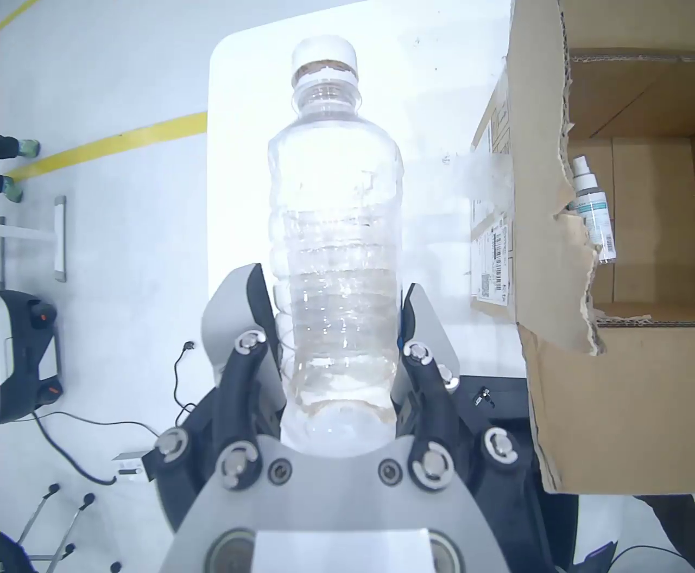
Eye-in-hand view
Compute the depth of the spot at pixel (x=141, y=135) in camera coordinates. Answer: Approximately 1240 millimetres.
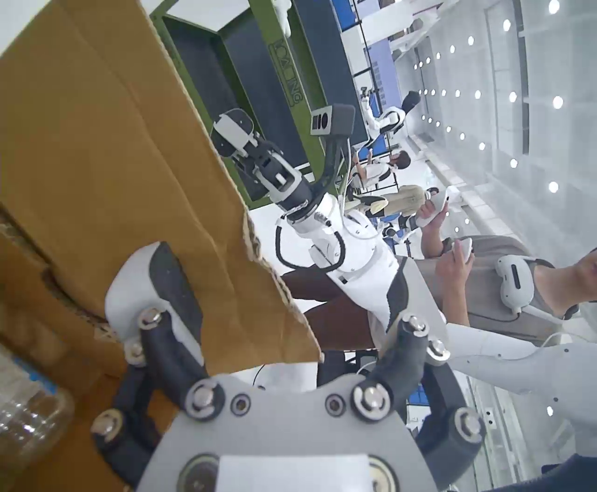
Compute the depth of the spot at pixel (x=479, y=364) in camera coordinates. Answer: Approximately 368 millimetres.
